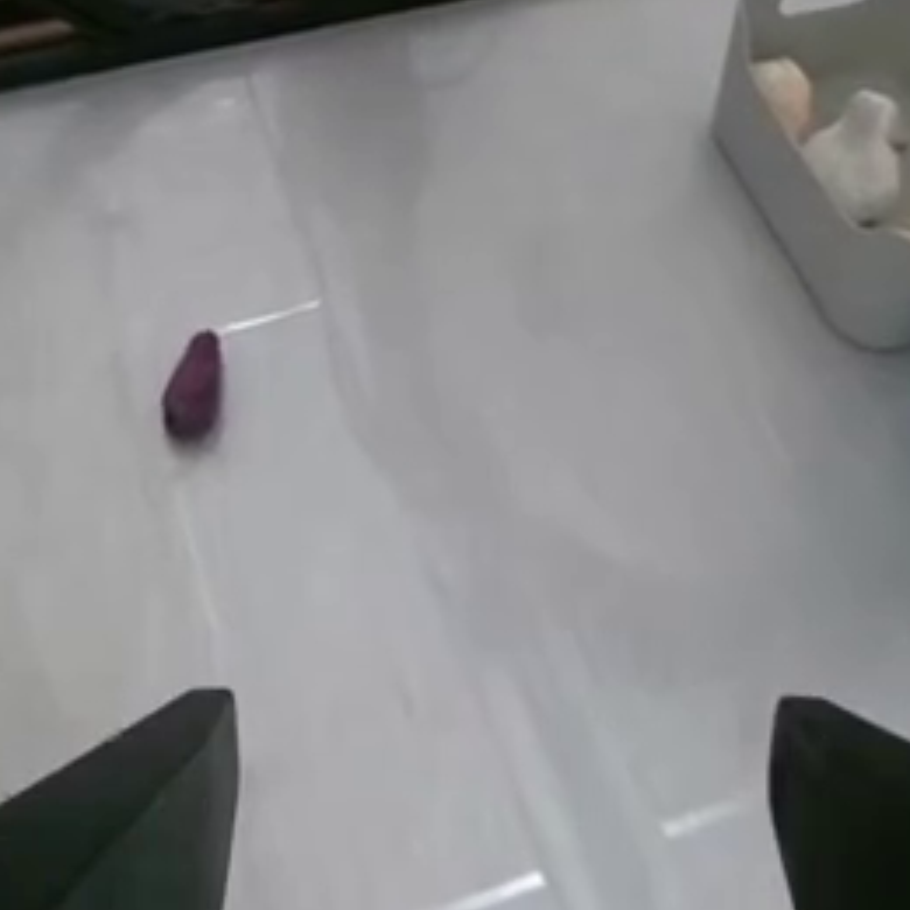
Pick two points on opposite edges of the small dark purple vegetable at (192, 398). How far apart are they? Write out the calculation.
Physical size ≈ 4.9 cm
Endpoints: (192, 337), (192, 439)
Apparent size = 439 - 337 = 102 px
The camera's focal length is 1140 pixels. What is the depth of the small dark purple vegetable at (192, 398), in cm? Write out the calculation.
Depth = focal length × physical size / apparent size = 1140 × 4.9 / 102 = 54.8 cm
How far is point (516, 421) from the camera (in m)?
0.53
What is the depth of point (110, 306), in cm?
55.2
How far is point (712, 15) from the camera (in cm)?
67.0
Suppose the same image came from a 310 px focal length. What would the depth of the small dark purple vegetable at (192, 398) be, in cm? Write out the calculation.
Depth = focal length × physical size / apparent size = 310 × 4.9 / 102 = 14.9 cm
